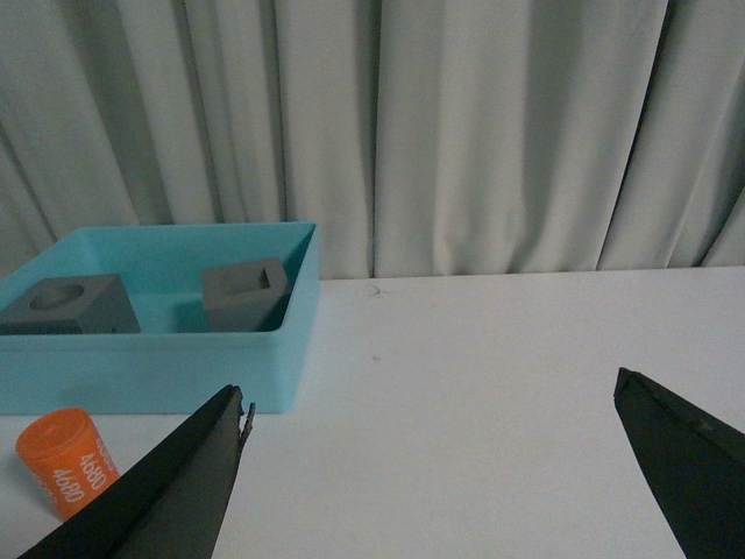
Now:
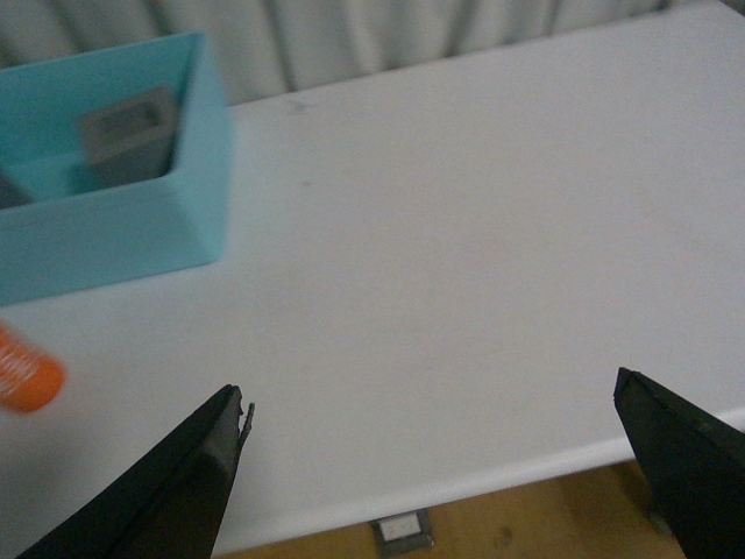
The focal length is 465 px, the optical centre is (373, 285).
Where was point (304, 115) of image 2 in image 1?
[380, 299]
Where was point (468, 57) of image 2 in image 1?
[528, 277]
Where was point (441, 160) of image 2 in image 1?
[499, 359]
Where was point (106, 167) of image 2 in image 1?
[216, 313]
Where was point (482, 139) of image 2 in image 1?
[537, 347]
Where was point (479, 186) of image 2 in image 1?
[532, 390]
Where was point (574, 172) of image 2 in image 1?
hidden
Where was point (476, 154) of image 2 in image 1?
[531, 360]
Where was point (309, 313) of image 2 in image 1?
[362, 481]
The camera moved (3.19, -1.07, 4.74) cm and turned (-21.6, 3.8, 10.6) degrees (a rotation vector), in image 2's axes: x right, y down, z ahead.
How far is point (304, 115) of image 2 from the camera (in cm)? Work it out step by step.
In image 1: (380, 299)
Lens distortion: small
Without the rotation = (380, 299) rotated by (21.6, -3.8, -10.6) degrees = (334, 119)
Disparity in x = 334 - 304 = 30 px
Pixels from centre = 334 - 373 = -39 px
Depth = (focal length * move right - pixels from centre * move ahead) / disparity = (465 * 3.19 - (-39) * 4.74) / 30 = (1483.35 - (-184.86)) / 30 = 1668.21 / 30 = 55.6 cm
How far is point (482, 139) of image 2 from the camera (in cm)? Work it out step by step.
In image 1: (537, 347)
Lens distortion: small
Without the rotation = (537, 347) rotated by (21.6, -3.8, -10.6) degrees = (500, 141)
Disparity in x = 500 - 482 = 18 px
Pixels from centre = 500 - 373 = 127 px
Depth = (focal length * move right - pixels from centre * move ahead) / disparity = (465 * 3.19 - 127 * 4.74) / 18 = (1483.35 - 601.98) / 18 = 881.37 / 18 = 49.0 cm
